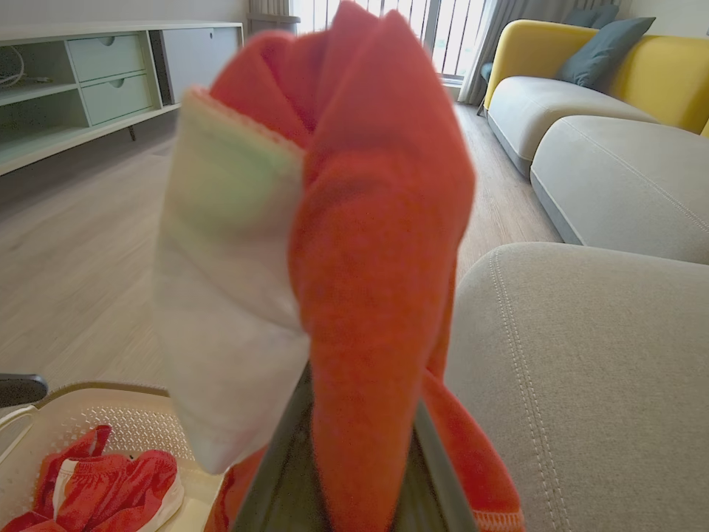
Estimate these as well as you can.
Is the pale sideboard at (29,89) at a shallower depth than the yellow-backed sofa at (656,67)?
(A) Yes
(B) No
A
